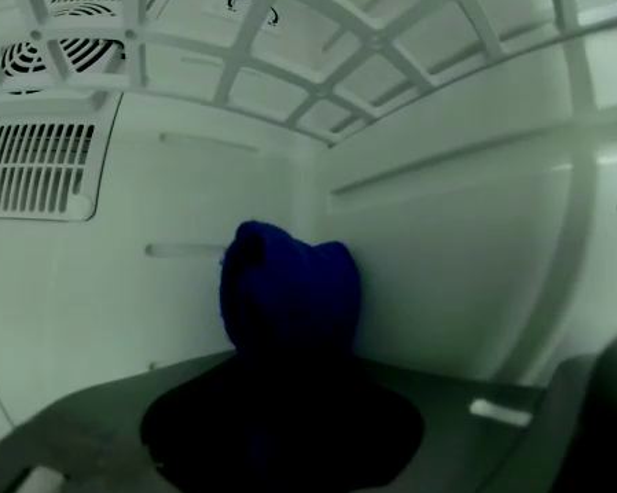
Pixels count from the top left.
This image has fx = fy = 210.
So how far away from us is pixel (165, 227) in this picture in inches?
3.4

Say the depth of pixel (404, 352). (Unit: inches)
3.3

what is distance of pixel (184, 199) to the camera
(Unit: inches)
3.6

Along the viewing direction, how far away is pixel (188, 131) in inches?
3.5

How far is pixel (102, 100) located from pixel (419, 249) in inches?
6.5

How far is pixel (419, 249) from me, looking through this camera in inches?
3.0

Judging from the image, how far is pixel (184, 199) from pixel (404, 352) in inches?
4.9

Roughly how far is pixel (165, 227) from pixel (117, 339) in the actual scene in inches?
2.4

